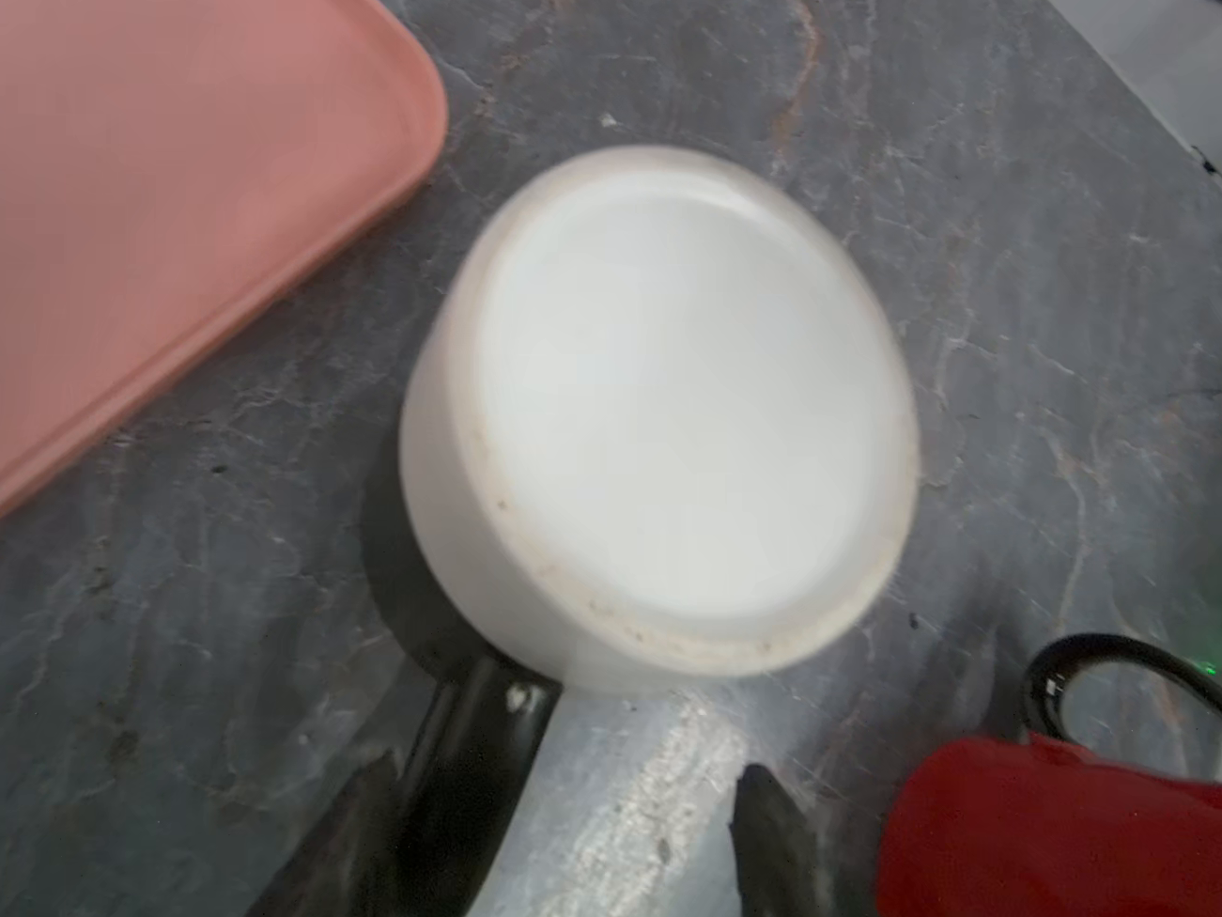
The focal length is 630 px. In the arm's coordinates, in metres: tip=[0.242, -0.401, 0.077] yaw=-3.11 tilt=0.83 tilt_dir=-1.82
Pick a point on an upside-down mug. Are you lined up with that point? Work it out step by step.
Upside-down mug: pixel (670, 400)
Going straight down, the gripper lands at: (544, 782)
Error right in the image ≈ 0.005 m
Error up in the image ≈ 0.048 m
Image right, in the arm's axes = (cos(yaw), sin(yaw)) = (cos(-3.11), sin(-3.11)) = (-1.000, -0.032)
Image up, in the arm's axes = (-sin(yaw), cos(yaw)) = (0.032, -1.000)
Move = error right × image right + error up × image up = 0.005 × (-1.000, -0.032) + 0.048 × (0.032, -1.000) = (-0.003, -0.048) m
Goal = tip + move = (0.242, -0.401) + (-0.003, -0.048) = (0.239, -0.449) m
Length of the move = √((-0.003)² + (-0.048)²) = 0.048 m
Lined up (within 0.02 m)? 0.048 ≥ 0.02, so no
